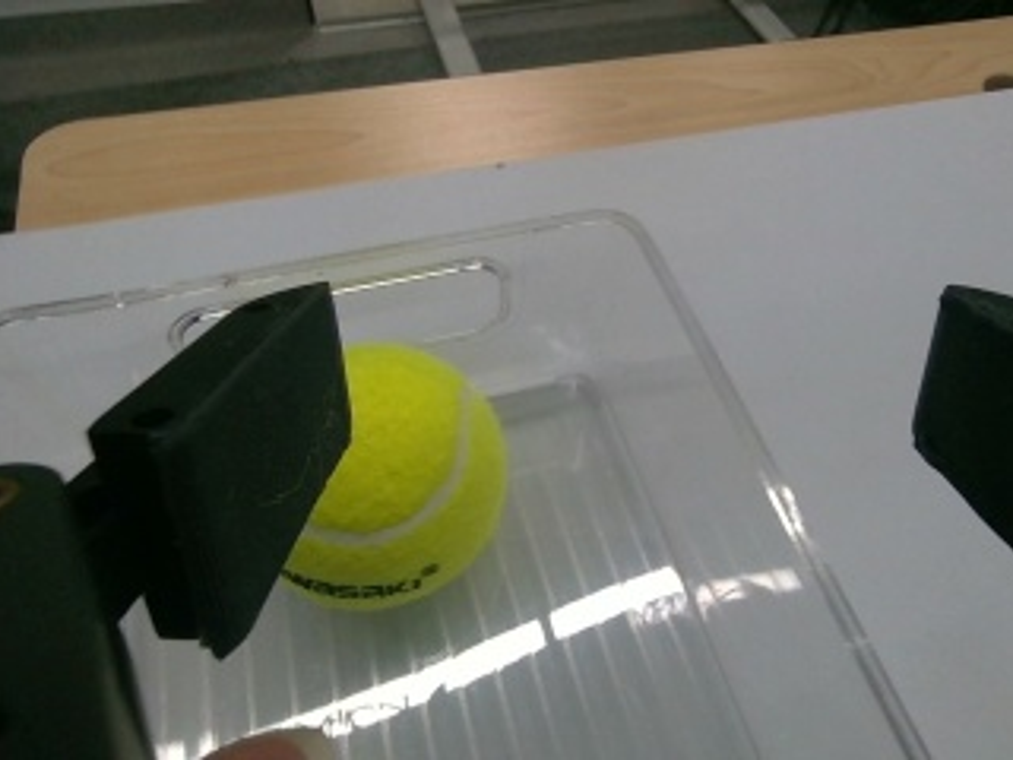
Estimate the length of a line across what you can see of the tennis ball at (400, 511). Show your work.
Real span ~ 6.0 cm
Opposite edges: (373, 608), (443, 362)
Span in the image = sqrt((443 - 373)**2 + (608 - 362)**2) = 256 px
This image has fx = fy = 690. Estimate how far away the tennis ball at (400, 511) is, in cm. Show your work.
Distance from the camera = focal length * real span / span in the image = 690 * 6.0 / 256 = 16.2 cm
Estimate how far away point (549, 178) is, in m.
0.31
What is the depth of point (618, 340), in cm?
25.7
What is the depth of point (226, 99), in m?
1.33
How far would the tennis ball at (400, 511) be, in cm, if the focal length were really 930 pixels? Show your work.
Distance from the camera = focal length * real span / span in the image = 930 * 6.0 / 256 = 21.8 cm
